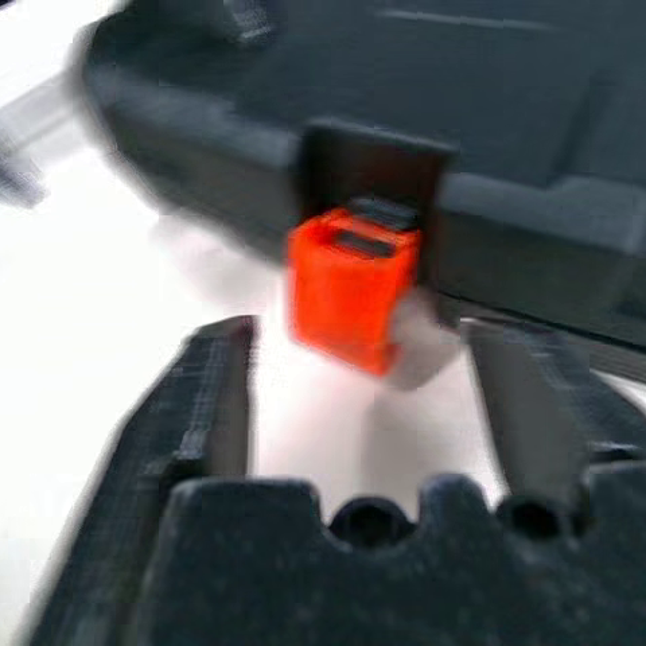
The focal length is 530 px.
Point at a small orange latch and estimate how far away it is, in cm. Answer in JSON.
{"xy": [353, 265], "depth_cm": 12.5}
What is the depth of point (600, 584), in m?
0.05
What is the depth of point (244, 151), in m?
0.14
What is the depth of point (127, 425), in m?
0.07
